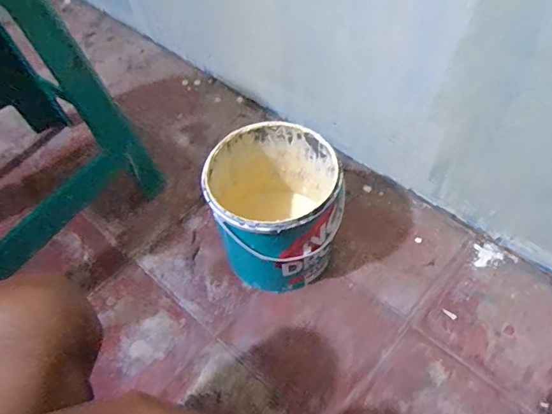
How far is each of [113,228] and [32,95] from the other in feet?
1.047

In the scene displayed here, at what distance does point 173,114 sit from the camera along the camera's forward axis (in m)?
0.988

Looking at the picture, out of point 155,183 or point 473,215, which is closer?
point 473,215

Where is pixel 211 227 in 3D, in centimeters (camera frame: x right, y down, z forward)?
(-11.1, 3.6, 79.4)

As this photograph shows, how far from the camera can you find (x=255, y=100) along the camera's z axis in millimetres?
1018

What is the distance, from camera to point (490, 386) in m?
0.623

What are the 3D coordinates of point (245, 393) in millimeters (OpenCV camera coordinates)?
(-42, 258, 637)

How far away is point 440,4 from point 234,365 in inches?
21.51

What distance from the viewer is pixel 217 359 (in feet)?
2.184

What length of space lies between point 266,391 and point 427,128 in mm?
458

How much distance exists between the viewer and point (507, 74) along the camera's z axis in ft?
1.819

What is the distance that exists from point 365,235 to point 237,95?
1.508 ft

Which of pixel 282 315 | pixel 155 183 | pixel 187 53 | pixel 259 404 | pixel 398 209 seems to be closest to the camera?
pixel 259 404

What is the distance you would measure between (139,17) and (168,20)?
0.102m

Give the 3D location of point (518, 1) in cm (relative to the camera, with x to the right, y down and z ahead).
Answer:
(25.3, -21.5, 48.2)

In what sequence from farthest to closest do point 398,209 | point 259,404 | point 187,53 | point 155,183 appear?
1. point 187,53
2. point 155,183
3. point 398,209
4. point 259,404

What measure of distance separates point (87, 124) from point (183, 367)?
57.9cm

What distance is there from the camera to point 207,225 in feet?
2.639

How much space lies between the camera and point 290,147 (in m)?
0.706

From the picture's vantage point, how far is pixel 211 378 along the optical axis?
0.651 meters

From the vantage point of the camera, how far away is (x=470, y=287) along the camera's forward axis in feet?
2.325

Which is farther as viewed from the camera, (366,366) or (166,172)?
(166,172)

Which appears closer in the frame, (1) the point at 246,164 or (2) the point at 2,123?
(1) the point at 246,164
